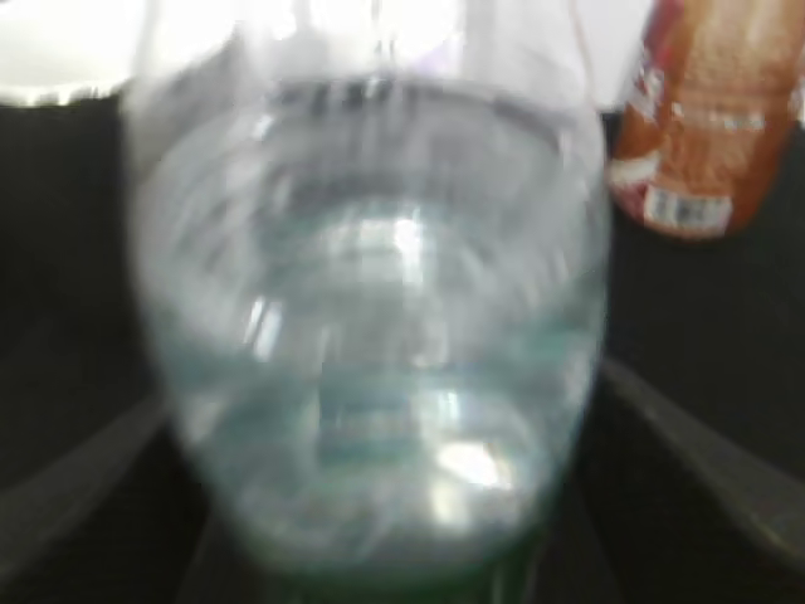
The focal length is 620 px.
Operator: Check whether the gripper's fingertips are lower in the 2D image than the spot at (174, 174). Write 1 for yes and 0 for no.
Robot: 1
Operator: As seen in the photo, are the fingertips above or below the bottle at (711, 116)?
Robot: Below
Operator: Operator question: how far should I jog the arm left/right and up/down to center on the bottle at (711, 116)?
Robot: Right by 0.098 metres, up by 0.040 metres
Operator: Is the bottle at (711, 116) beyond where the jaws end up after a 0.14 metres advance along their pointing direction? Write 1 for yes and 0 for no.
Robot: 0
